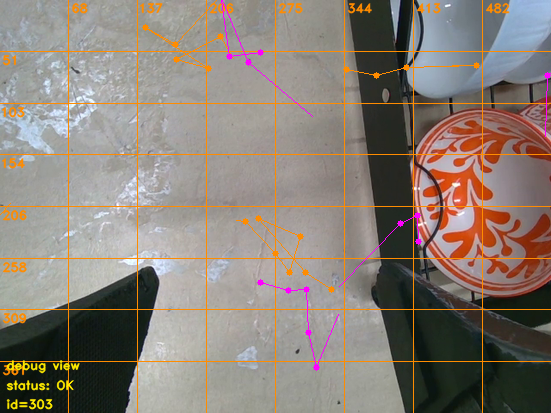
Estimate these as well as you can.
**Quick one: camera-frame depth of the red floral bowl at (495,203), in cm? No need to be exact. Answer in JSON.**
{"estimate_cm": 25}

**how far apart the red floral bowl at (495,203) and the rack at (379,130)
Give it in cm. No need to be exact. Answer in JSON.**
{"estimate_cm": 10}

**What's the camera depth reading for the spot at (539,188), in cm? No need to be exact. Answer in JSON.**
{"estimate_cm": 22}

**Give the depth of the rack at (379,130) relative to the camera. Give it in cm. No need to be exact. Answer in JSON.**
{"estimate_cm": 23}

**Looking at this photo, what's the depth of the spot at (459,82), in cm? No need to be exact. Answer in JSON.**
{"estimate_cm": 20}

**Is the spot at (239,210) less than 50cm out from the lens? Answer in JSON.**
{"estimate": true}

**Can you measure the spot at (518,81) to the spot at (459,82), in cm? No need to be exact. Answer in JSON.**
{"estimate_cm": 7}

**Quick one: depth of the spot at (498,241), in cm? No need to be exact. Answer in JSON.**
{"estimate_cm": 25}

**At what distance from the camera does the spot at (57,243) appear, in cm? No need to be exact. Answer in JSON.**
{"estimate_cm": 24}

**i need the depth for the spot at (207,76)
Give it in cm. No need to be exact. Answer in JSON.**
{"estimate_cm": 25}

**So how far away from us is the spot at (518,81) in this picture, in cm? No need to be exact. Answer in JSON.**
{"estimate_cm": 24}

